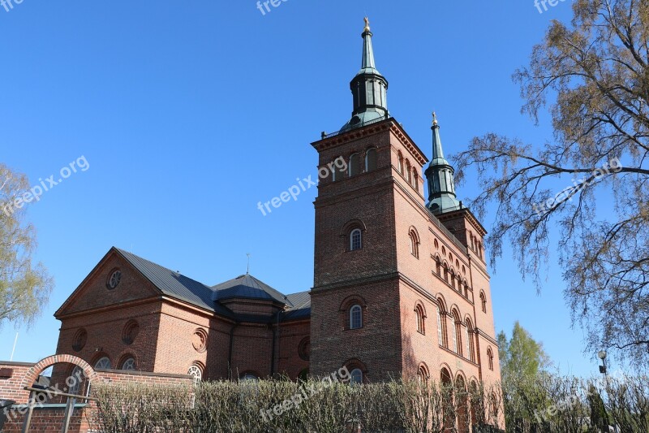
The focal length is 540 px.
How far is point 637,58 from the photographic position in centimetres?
1378

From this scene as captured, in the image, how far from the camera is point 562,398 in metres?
12.7

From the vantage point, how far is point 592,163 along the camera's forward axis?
45.3 ft

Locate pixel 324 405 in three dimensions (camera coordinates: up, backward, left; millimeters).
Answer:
(-5538, -15773, 12)

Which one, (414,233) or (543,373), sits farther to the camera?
(414,233)

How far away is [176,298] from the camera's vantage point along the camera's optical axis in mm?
27281

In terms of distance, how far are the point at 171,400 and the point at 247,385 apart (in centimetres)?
242

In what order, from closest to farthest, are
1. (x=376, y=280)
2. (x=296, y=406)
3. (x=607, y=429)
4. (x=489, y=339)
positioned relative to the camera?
(x=607, y=429), (x=296, y=406), (x=376, y=280), (x=489, y=339)

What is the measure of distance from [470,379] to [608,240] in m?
17.8

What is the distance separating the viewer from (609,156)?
45.7 ft

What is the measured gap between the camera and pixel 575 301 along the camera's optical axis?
13039 millimetres

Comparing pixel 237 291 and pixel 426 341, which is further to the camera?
pixel 237 291

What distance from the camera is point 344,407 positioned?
1573 cm

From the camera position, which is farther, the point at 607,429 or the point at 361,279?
the point at 361,279

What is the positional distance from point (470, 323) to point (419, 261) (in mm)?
8744

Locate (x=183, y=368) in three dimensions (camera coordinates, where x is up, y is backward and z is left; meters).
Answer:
(-7.55, -26.81, 7.01)

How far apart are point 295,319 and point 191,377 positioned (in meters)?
10.9

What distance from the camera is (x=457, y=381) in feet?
92.2

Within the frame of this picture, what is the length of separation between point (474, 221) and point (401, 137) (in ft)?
42.4

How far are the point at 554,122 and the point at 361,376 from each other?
13.5 meters

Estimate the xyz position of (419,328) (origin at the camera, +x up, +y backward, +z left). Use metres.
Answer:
(-5.16, -24.81, -4.36)

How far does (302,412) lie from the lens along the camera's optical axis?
1572cm

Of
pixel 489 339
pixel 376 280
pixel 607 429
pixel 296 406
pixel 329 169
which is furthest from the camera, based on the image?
pixel 489 339
